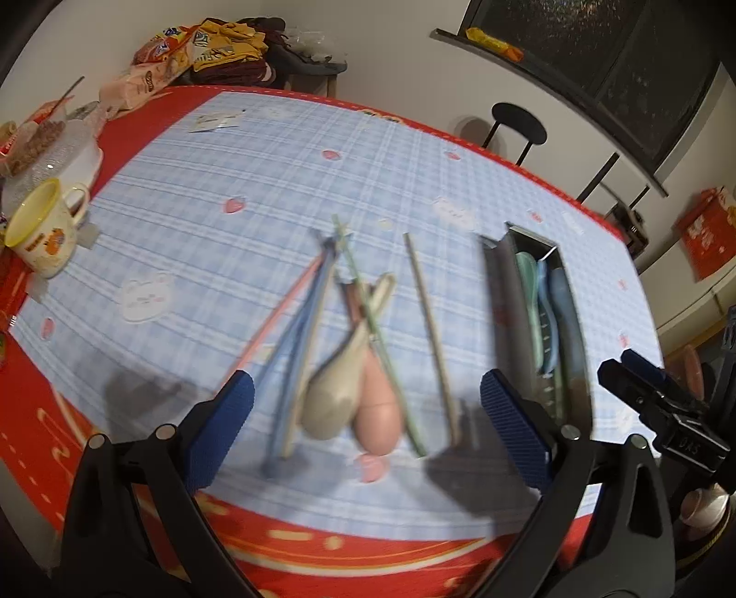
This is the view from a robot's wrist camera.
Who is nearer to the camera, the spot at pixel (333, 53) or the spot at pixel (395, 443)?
The spot at pixel (395, 443)
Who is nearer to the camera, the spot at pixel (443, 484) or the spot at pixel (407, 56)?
The spot at pixel (443, 484)
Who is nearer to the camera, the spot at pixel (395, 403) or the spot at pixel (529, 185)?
The spot at pixel (395, 403)
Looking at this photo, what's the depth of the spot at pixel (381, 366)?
22.4 centimetres
